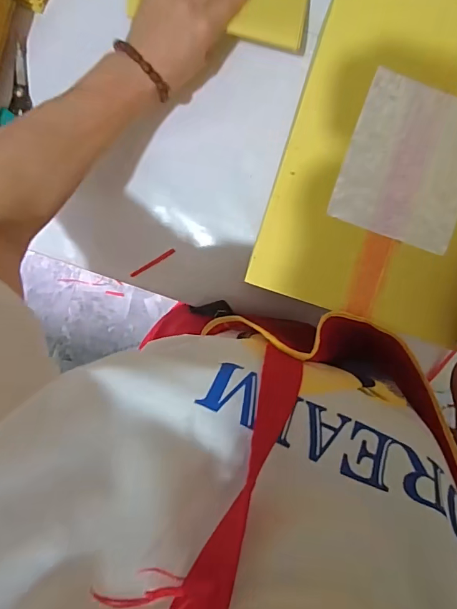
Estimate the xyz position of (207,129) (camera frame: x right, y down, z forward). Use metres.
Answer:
(-0.021, -0.198, 0.455)

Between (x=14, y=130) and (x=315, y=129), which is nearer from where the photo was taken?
(x=315, y=129)

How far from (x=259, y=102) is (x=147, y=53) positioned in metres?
0.136

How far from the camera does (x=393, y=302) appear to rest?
0.276 metres

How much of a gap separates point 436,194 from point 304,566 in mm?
237

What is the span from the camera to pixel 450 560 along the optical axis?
0.189m

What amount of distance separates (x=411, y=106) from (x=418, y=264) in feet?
0.357

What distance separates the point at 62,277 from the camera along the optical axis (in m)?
1.417

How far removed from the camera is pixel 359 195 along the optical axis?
0.881 feet

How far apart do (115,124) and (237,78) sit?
6.37 inches

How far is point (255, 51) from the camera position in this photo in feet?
1.388

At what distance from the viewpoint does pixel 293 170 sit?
27.0 cm

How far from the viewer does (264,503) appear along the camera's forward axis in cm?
18.3

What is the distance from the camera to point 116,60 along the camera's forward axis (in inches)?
14.07

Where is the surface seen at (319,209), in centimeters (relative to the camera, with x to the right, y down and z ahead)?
(6.4, -6.6, 27.1)

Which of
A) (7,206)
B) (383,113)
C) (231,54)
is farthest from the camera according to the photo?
(231,54)

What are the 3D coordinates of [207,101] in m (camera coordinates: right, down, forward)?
(-0.020, -0.224, 0.443)

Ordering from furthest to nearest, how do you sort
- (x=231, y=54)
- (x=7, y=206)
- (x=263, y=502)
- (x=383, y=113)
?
1. (x=231, y=54)
2. (x=7, y=206)
3. (x=383, y=113)
4. (x=263, y=502)

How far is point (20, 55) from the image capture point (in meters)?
0.436

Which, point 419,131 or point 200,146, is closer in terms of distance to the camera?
point 419,131

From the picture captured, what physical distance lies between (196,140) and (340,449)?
0.370m

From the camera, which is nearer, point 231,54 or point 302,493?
point 302,493

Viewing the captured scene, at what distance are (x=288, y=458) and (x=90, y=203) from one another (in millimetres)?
340
